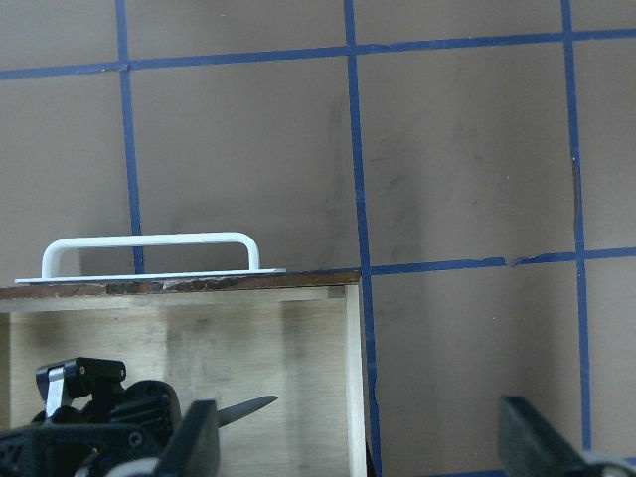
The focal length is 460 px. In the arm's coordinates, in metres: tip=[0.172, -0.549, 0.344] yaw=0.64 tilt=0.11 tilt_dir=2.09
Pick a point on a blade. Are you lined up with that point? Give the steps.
Blade: pixel (231, 414)
Where the gripper would land: (331, 311)
Offset right in the picture: about -0.082 m
Offset up in the picture: about -0.076 m
Picture right, in the arm's axes = (cos(yaw), sin(yaw)) = (cos(0.64), sin(0.64)) = (0.802, 0.597)
Picture up, in the arm's axes = (-sin(yaw), cos(yaw)) = (-0.597, 0.802)
Move = offset right * picture right + offset up * picture up = -0.082 * (0.802, 0.597) + (-0.076) * (-0.597, 0.802) = (-0.020, -0.110) m
Target = tip + move = (0.172, -0.549) + (-0.020, -0.110) = (0.152, -0.659) m
Length of the move = sqrt((-0.020)^2 + (-0.110)^2) = 0.112 m
Lined up (within 0.02 m)? 0.112 >= 0.02, so no
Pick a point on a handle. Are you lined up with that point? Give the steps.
Handle: pixel (52, 257)
Where the gripper would land: (331, 311)
Offset right in the picture: about -0.218 m
Offset up in the picture: about 0.051 m
Picture right, in the arm's axes = (cos(yaw), sin(yaw)) = (cos(0.64), sin(0.64)) = (0.802, 0.597)
Picture up, in the arm's axes = (-sin(yaw), cos(yaw)) = (-0.597, 0.802)
Move = offset right * picture right + offset up * picture up = -0.218 * (0.802, 0.597) + 0.051 * (-0.597, 0.802) = (-0.205, -0.089) m
Target = tip + move = (0.172, -0.549) + (-0.205, -0.089) = (-0.033, -0.638) m
Length of the move = sqrt((-0.205)^2 + (-0.089)^2) = 0.223 m
Lined up (within 0.02 m)? 0.223 >= 0.02, so no
